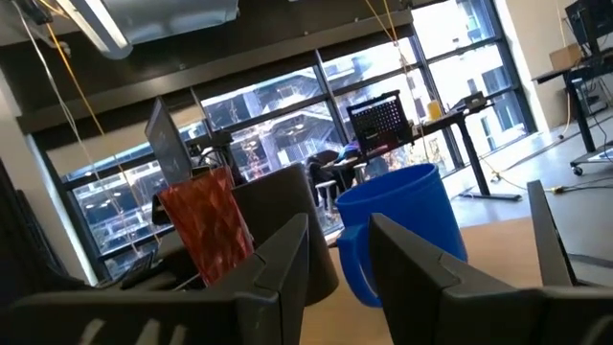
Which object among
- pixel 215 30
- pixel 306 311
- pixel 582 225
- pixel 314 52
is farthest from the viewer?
pixel 314 52

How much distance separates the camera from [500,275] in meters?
0.23

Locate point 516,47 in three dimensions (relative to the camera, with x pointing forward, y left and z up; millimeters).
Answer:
(4784, -3161, 1949)

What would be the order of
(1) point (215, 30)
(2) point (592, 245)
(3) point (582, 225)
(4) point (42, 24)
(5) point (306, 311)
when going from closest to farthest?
(5) point (306, 311) < (2) point (592, 245) < (3) point (582, 225) < (4) point (42, 24) < (1) point (215, 30)

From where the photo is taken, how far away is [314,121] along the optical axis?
437.2 cm

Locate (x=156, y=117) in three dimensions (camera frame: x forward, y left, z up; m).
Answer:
(1.263, 0.639, 0.227)

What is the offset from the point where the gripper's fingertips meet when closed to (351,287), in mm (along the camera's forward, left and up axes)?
(94, -15, -57)

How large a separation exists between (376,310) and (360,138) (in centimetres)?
250.5

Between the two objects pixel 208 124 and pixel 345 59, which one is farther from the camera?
pixel 345 59

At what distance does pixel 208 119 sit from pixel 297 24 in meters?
1.77

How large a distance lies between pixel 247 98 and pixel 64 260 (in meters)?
2.76

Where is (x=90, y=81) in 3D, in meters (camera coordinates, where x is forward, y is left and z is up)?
(3.533, 2.556, 1.044)

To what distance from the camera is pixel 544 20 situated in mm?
4710

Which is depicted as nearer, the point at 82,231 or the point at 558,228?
the point at 558,228

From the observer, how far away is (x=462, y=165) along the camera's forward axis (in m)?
4.47

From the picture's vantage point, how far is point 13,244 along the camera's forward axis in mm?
619

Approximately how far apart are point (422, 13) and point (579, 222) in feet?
12.38

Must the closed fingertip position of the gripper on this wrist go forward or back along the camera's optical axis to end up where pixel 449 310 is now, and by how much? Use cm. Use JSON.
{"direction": "back", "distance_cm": 5.3}

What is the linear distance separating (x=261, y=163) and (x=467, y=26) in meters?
3.97

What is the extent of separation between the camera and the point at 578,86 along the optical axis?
329.2 centimetres

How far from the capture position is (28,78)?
334.6 cm

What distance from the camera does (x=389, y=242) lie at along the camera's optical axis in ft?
0.28

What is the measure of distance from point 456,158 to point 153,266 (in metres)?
4.29

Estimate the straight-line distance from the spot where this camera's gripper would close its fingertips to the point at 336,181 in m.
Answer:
3.48

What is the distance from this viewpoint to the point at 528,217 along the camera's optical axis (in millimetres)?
288

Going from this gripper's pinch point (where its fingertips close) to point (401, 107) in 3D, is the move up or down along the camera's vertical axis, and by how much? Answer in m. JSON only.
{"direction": "up", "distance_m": 0.614}

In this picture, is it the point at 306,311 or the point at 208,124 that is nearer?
the point at 306,311
